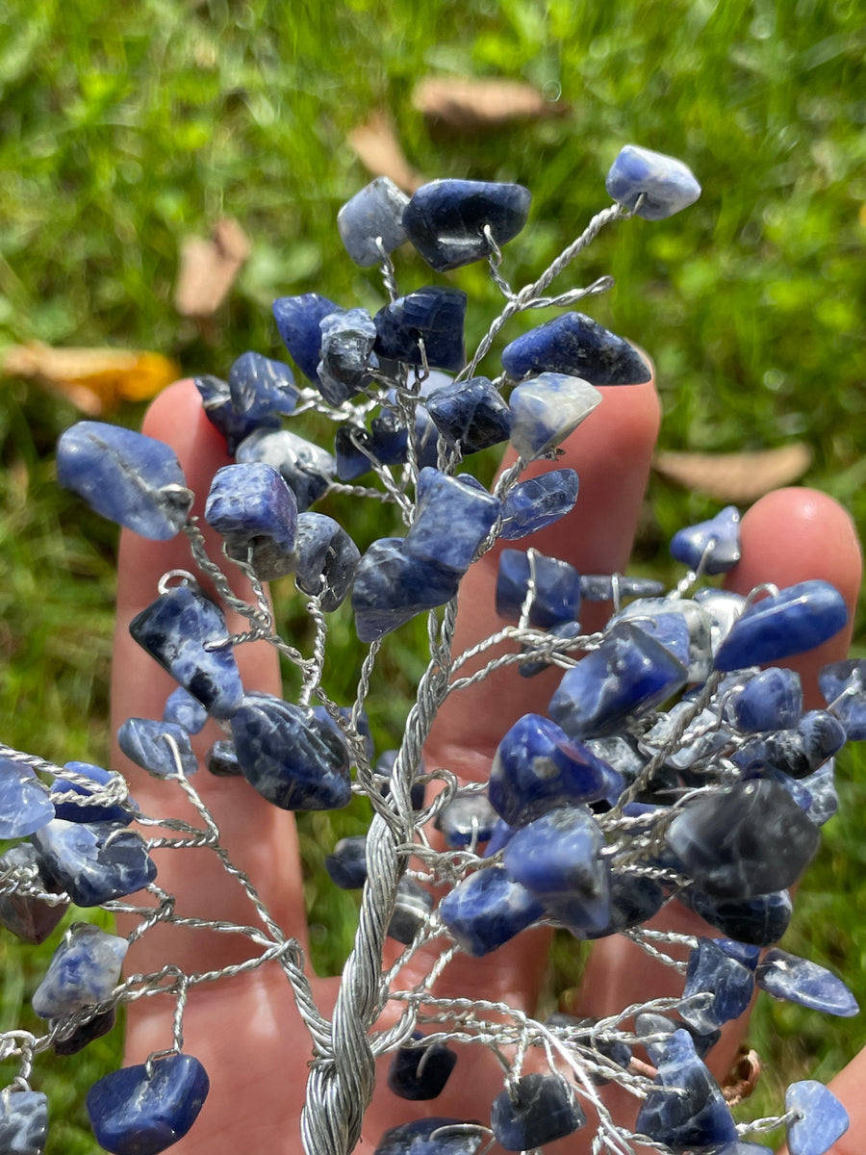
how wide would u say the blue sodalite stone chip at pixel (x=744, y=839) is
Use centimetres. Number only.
0.9
